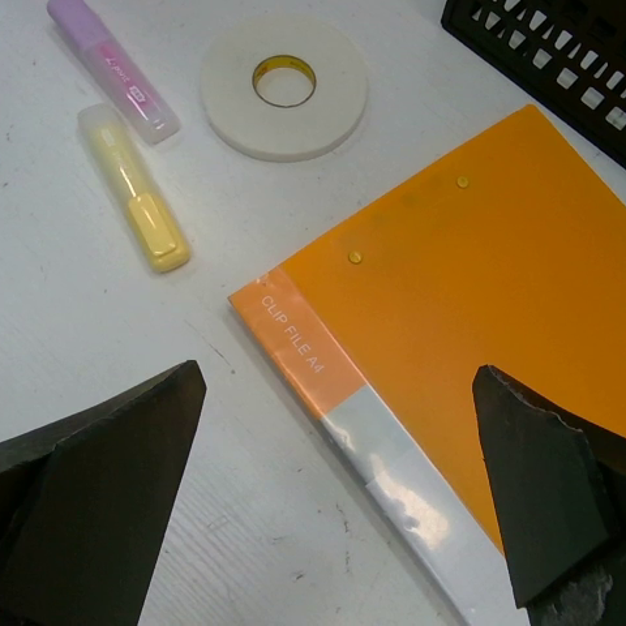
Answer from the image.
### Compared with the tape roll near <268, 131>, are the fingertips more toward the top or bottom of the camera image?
The fingertips are nearer the bottom of the camera image than the tape roll near <268, 131>.

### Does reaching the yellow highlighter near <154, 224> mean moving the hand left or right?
Confirmed: left.

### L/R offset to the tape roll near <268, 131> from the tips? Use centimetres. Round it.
Should be 5cm left.

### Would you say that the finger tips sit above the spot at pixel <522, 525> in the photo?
Yes.

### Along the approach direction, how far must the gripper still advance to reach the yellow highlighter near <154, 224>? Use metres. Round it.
That'd be 0.15m.

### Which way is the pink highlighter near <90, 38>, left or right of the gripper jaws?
Left!

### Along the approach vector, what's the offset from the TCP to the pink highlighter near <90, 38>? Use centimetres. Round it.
Looks like 26cm.

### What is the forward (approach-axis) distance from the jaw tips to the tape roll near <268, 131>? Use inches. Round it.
Roughly 9in.

